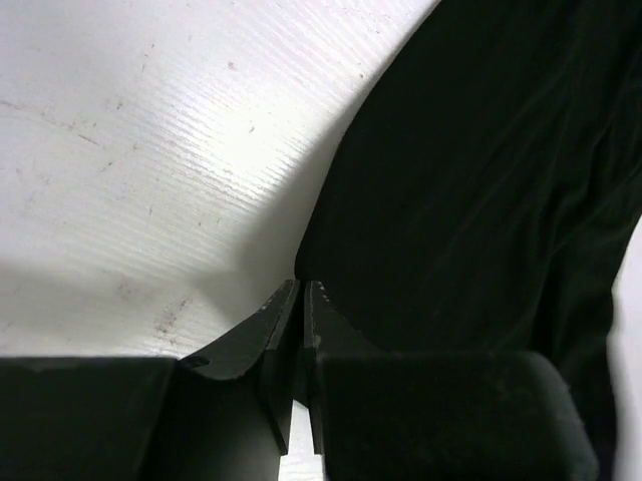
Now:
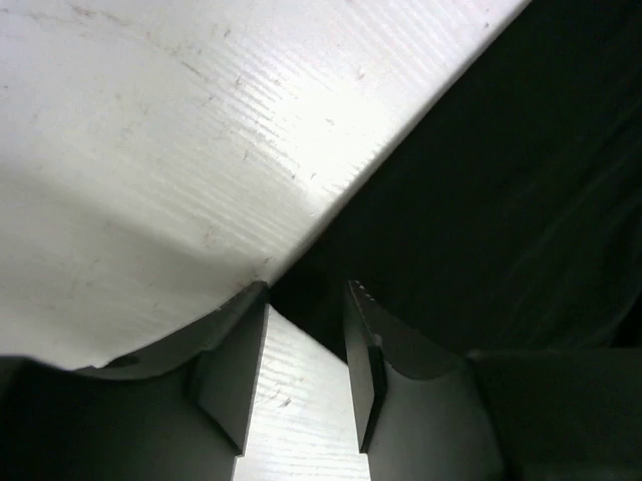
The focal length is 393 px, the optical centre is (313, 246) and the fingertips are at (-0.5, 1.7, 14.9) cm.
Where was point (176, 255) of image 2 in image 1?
[92, 308]
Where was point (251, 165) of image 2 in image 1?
[156, 218]
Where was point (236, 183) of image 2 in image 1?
[144, 236]
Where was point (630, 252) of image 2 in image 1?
[529, 253]
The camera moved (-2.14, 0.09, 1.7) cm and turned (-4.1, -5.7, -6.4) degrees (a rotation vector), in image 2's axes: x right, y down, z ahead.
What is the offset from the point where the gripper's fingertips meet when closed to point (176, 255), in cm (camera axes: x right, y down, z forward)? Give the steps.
Same point in image 1: (92, 308)
Lens distortion: small
With the camera's turn undone = (92, 308) rotated by (4.1, 5.7, 6.4) degrees = (138, 256)
Parallax in x = 138 - 176 = -38 px
Pixels from centre = 138 - 313 = -175 px
Depth = (focal length * move right - pixels from centre * move ahead) / parallax = (393 * (-2.14) - (-175) * 1.7) / (-38) = (-841.02 - (-297.5)) / (-38) = -543.52 / (-38) = 14.3 cm
Right of the camera = (x - centre x) * depth / focal length = (176 - 313) * 14.3 / 393 = -5.0 cm
Down from the camera = (y - centre y) * depth / focal length = (255 - 246) * 14.3 / 393 = 0.3 cm
Offset = (right, down, depth) - fingertips = (-5.0, 0.3, 14.3) - (-0.5, 1.7, 14.9) = (-4.5, -1.4, -0.6) cm
Between the fingers? maybe
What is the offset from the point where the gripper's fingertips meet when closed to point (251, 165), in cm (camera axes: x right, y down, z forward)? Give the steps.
Same point in image 1: (156, 218)
Lens distortion: small
With the camera's turn undone = (156, 218) rotated by (4.1, 5.7, 6.4) degrees = (204, 176)
Parallax in x = 204 - 251 = -47 px
Pixels from centre = 204 - 313 = -109 px
Depth = (focal length * move right - pixels from centre * move ahead) / parallax = (393 * (-2.14) - (-109) * 1.7) / (-47) = (-841.02 - (-185.3)) / (-47) = -655.72 / (-47) = 14.0 cm
Right of the camera = (x - centre x) * depth / focal length = (251 - 313) * 14.0 / 393 = -2.2 cm
Down from the camera = (y - centre y) * depth / focal length = (165 - 246) * 14.0 / 393 = -2.9 cm
Offset = (right, down, depth) - fingertips = (-2.2, -2.9, 14.0) - (-0.5, 1.7, 14.9) = (-1.7, -4.6, -0.9) cm
Between the fingers? no
